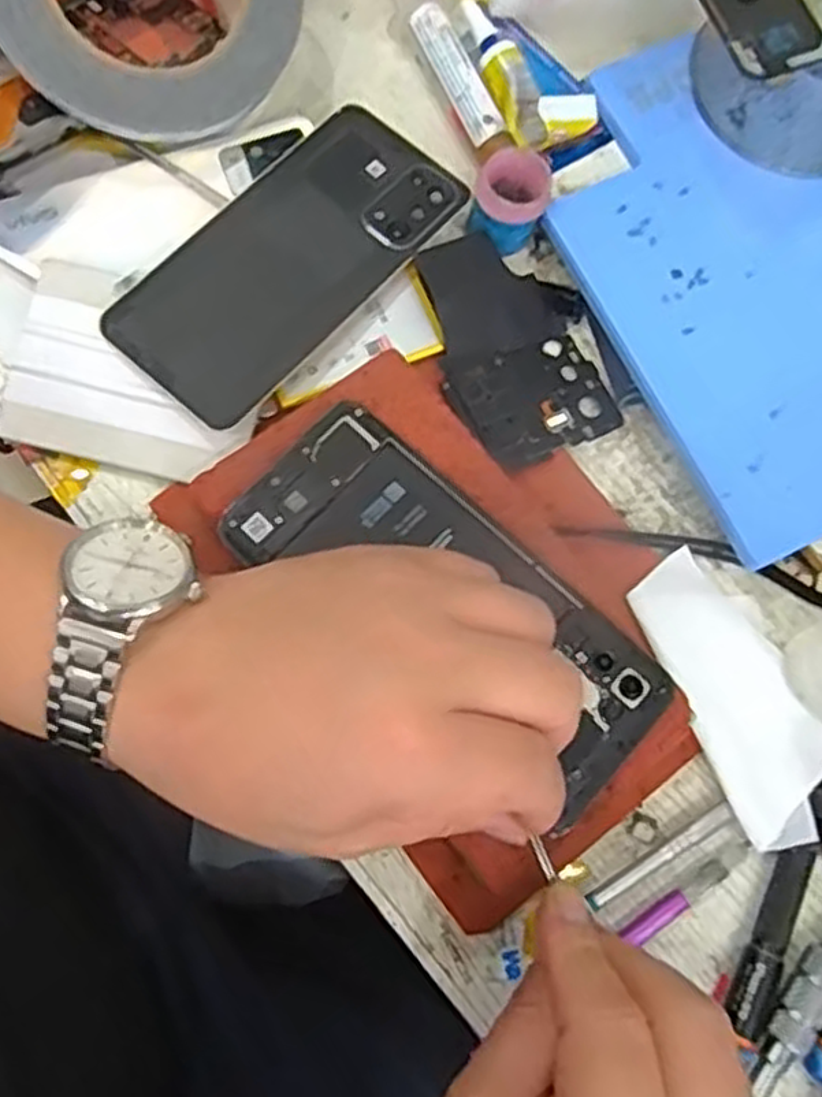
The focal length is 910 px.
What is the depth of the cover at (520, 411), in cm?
37.4
